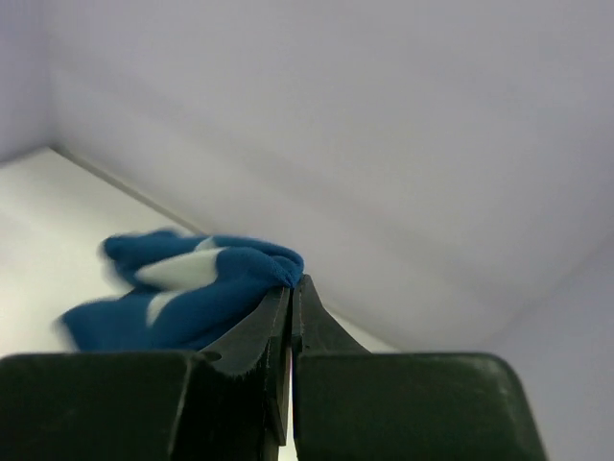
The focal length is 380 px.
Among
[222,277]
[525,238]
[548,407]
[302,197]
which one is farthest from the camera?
[302,197]

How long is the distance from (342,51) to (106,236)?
63.0 cm

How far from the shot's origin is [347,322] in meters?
0.931

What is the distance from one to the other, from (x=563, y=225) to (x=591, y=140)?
146 mm

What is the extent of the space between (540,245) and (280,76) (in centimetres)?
55.7

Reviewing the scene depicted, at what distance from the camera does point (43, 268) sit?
28.99 inches

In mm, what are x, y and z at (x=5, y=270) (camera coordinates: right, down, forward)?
(-573, 70, 707)

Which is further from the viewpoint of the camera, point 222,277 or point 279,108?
point 279,108

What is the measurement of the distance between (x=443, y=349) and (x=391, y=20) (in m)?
0.692

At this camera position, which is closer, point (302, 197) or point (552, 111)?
point (552, 111)

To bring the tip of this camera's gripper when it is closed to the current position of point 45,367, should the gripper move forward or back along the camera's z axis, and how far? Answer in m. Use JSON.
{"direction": "back", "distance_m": 0.116}

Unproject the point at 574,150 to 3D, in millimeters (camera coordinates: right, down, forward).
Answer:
(408, -128, 577)

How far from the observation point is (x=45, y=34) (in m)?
0.833

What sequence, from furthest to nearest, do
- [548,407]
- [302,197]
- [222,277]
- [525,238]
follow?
1. [302,197]
2. [525,238]
3. [548,407]
4. [222,277]

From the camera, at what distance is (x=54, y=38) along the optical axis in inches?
32.72

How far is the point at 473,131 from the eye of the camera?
617 mm

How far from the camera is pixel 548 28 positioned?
520mm

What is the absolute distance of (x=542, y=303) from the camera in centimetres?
70.0

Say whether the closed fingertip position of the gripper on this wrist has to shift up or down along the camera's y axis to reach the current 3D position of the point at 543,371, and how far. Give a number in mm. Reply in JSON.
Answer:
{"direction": "down", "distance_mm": 204}

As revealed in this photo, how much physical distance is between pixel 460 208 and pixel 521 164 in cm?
12.4

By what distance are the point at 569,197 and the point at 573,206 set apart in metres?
0.019

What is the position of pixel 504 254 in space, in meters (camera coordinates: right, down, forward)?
(0.364, 0.039, 0.702)

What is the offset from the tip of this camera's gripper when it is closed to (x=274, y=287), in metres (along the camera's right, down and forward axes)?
(-0.006, -0.001, -0.019)

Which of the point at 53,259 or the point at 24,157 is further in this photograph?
the point at 24,157

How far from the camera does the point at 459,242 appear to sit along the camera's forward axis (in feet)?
2.379

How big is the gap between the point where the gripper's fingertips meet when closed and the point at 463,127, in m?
0.572

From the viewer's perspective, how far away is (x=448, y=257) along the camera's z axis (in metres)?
0.752
